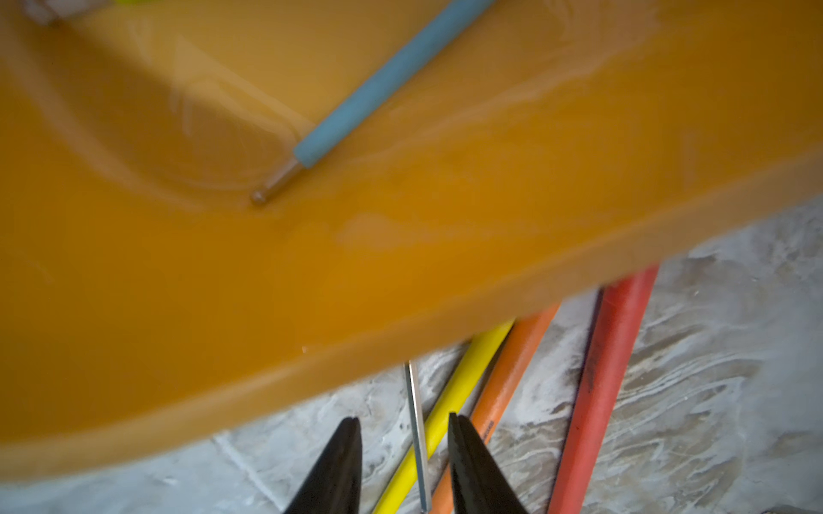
Determine which is closer to the fingertips between the thin bare steel hex key located at (418, 445) and the blue-sleeved hex key located at (378, 89). Use a full sentence.
Of the thin bare steel hex key located at (418, 445) and the blue-sleeved hex key located at (378, 89), the fingers are closer to the thin bare steel hex key.
